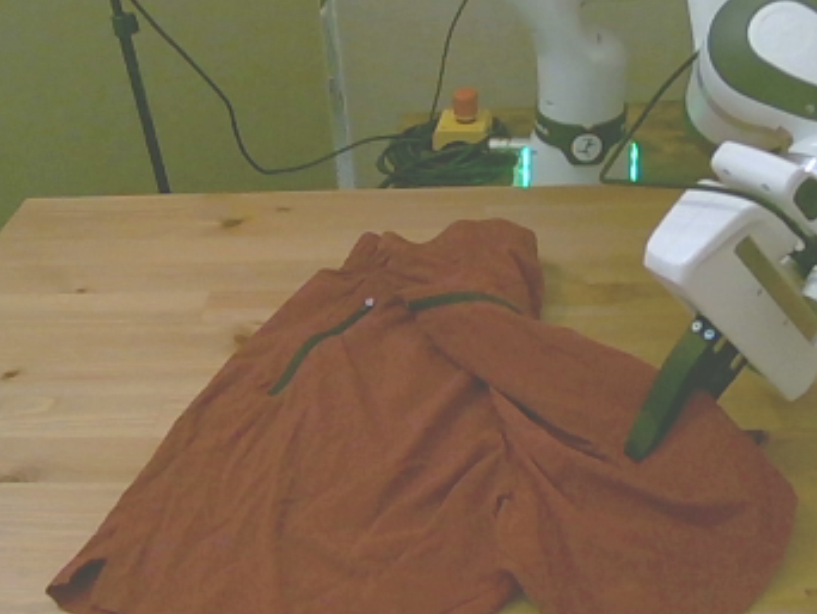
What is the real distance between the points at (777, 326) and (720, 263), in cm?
9.0
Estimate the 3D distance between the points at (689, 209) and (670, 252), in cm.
3.2
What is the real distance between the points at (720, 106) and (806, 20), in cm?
7.8
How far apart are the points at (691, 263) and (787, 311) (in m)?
0.114
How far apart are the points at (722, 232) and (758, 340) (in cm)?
10.6
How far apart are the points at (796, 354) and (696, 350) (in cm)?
8.9
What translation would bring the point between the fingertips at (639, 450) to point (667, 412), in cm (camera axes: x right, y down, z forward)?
1.6, -2.8, -1.5
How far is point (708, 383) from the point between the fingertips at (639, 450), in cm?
6.5
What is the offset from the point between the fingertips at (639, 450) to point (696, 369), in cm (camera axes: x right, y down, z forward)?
3.3, -5.7, -1.9
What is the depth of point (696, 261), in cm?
55.1
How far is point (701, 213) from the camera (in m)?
0.563
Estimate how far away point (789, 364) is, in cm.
64.6
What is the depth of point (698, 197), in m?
0.572
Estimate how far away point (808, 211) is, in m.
0.567
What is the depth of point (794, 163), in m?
0.604
